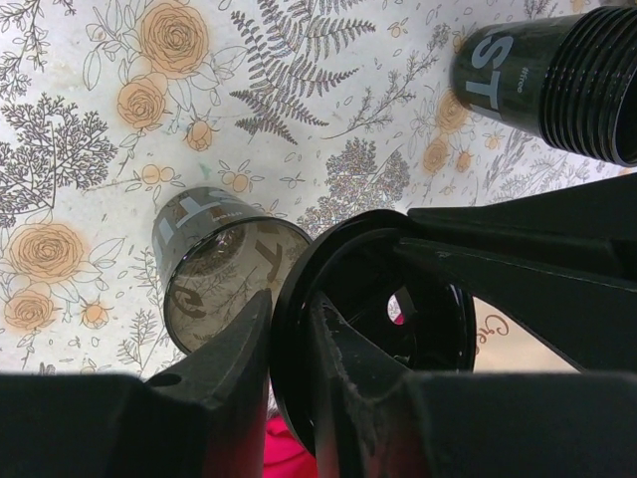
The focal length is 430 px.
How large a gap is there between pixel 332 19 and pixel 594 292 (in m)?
0.243

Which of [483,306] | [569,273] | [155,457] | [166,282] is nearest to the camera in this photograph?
[155,457]

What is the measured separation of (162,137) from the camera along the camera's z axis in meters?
0.258

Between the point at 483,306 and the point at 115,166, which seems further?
the point at 483,306

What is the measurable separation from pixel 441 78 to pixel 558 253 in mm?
268

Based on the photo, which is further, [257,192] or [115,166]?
[257,192]

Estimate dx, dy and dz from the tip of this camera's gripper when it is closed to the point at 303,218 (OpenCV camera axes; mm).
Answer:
(-3, -36, 191)

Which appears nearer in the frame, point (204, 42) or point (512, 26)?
point (204, 42)

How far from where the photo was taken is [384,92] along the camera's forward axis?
1.084 feet

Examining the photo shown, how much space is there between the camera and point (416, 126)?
0.362 m

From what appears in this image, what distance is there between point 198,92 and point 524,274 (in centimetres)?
21.3

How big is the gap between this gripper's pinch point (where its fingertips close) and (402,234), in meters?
0.046

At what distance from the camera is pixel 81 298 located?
0.892 feet

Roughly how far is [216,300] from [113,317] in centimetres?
8.3

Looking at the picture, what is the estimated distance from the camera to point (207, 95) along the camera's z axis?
262 mm

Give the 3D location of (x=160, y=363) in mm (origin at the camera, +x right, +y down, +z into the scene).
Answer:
(-123, 97, 326)

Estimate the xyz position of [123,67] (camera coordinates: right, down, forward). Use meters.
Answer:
(-0.108, -0.095, 0.232)

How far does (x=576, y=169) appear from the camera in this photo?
1.705 feet

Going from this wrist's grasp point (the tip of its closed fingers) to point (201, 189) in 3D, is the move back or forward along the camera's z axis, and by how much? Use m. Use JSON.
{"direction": "forward", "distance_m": 0.115}

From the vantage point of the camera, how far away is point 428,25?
0.326m

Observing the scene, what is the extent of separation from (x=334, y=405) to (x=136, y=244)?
244mm

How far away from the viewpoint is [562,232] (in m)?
0.122

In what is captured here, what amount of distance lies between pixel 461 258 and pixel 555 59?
202 mm

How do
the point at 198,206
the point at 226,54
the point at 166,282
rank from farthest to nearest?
the point at 226,54, the point at 198,206, the point at 166,282

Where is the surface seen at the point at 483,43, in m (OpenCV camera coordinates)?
(0.120, -0.144, 0.324)

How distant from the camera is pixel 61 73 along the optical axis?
0.217 metres

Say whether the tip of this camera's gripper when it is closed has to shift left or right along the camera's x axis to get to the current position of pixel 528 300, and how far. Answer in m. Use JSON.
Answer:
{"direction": "right", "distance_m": 0.067}
